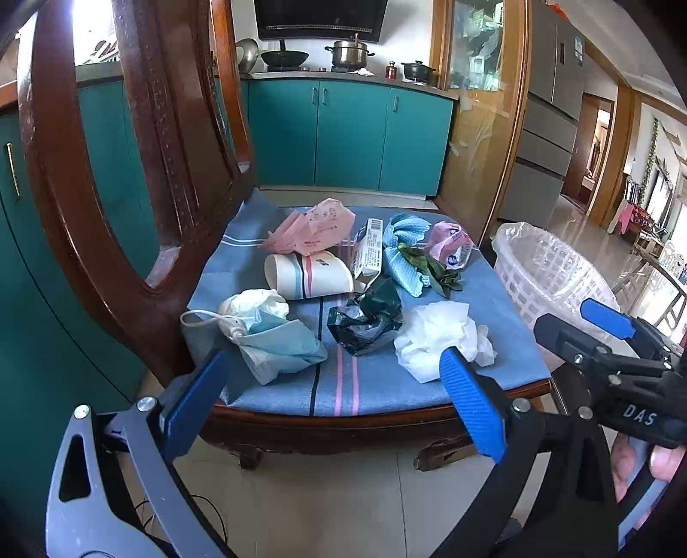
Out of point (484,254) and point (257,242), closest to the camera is point (257,242).
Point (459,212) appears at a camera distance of 141 centimetres.
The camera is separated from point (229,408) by 19 centimetres.
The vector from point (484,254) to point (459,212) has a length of 33 centimetres.
